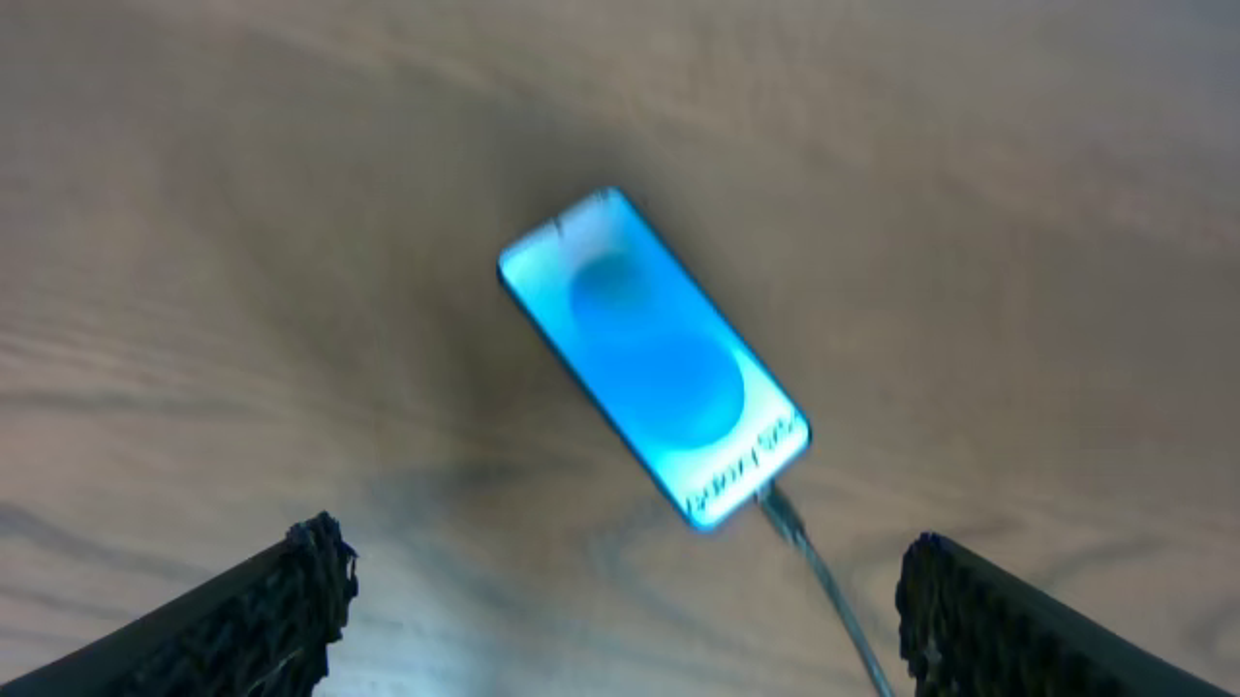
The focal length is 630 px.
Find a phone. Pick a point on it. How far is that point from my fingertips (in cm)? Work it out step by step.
Where the fingertips would meet: at (618, 571), depth ≈ 9.5 cm
Phone: at (704, 415), depth ≈ 28.6 cm
Forward = object depth - fingertip depth = 28.6 - 9.5 = 19.1 cm
Right of the fingertips ≈ 3.7 cm
Down from the fingertips ≈ -0.4 cm
Total distance = sqrt(forward^2 + right^2 + down^2) = sqrt(19.1^2 + 3.7^2 + (-0.4)^2) = 19.5 cm
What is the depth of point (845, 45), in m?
0.37
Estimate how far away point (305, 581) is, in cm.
8.7
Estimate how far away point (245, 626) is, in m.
0.07
